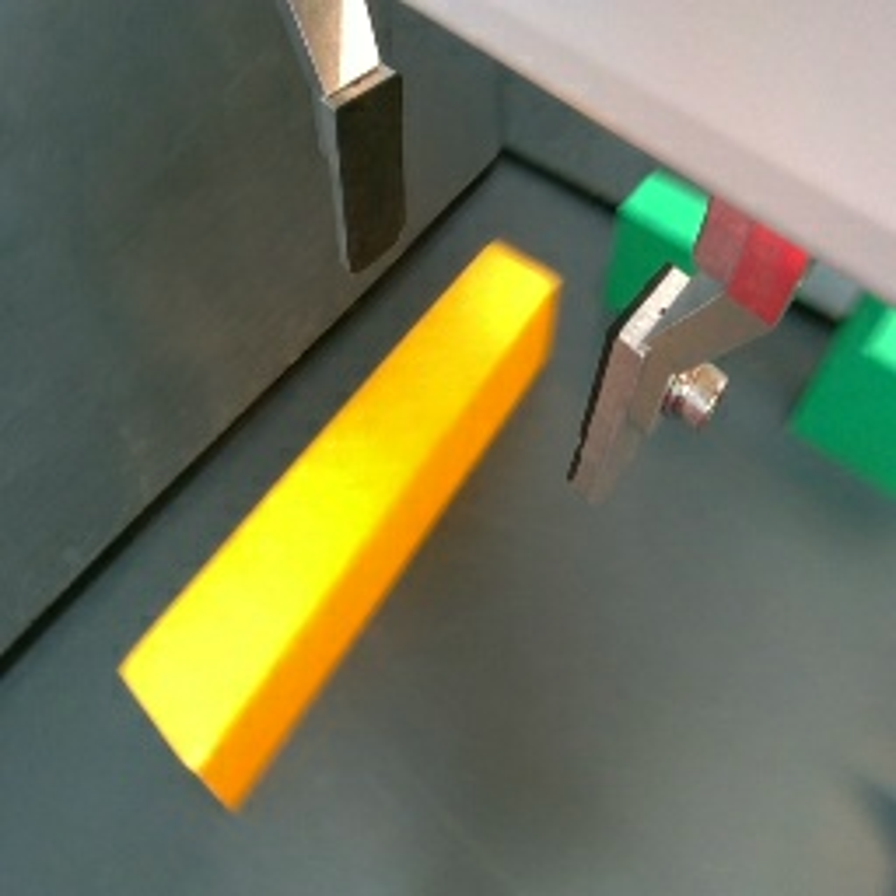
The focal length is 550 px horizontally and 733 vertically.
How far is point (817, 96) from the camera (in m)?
0.055
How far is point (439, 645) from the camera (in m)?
0.205
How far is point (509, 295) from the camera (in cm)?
24.2
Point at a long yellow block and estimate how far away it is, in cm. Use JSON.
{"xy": [250, 642], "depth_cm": 16.7}
